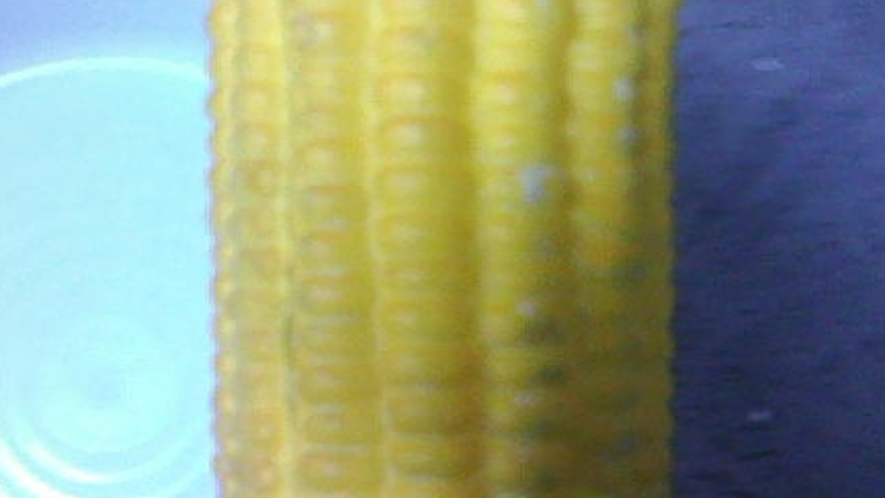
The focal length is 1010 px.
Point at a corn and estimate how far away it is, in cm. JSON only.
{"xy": [443, 21], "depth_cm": 8.2}
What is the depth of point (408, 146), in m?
0.082
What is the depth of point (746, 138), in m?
0.236
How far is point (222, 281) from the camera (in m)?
0.092
